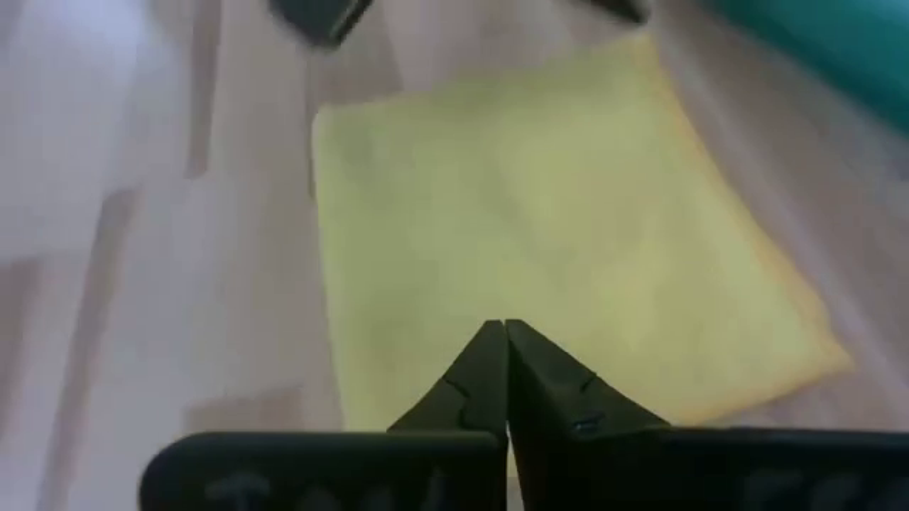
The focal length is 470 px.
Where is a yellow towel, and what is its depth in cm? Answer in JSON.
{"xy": [526, 198], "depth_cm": 18.0}
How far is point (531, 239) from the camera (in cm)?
17.1
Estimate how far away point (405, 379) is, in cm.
14.8
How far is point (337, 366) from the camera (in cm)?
15.1
